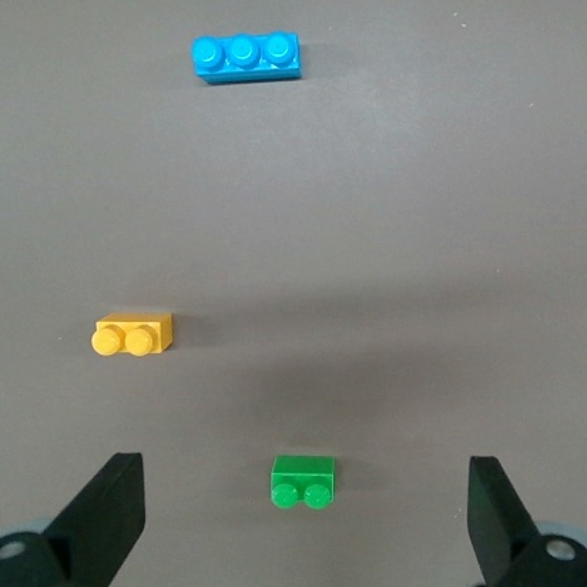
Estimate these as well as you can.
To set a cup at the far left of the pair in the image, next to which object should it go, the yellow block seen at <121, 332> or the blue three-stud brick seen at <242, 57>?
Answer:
the yellow block
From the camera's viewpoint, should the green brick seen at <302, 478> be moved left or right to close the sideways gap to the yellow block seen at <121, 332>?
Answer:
left
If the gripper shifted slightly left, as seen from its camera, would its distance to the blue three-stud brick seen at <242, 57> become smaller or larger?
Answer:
smaller
